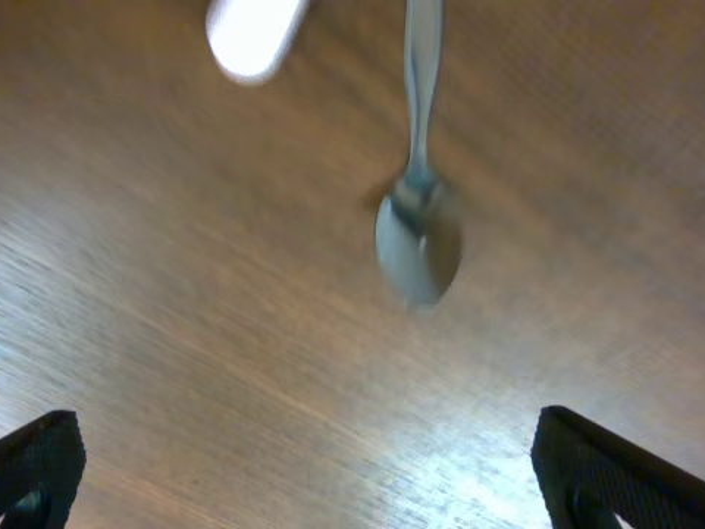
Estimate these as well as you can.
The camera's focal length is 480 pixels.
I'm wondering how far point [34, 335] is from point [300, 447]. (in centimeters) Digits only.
11.3
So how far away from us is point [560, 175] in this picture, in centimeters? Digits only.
15.5
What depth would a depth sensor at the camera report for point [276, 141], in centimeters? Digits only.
15.0
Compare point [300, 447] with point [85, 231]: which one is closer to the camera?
point [85, 231]
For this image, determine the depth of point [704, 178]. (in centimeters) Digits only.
15.5
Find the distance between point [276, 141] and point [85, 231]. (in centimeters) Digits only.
7.5
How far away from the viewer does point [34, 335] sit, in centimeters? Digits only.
17.3
